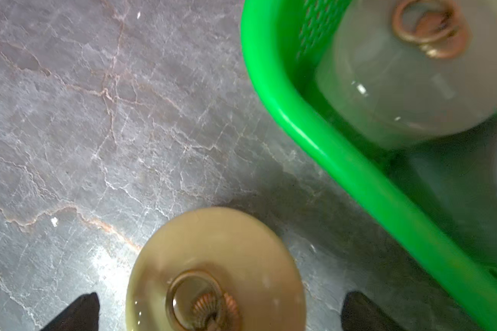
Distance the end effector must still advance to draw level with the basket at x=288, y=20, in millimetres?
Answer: 95 millimetres
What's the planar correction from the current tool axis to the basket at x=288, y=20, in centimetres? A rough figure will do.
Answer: 4 centimetres to the right and 9 centimetres up
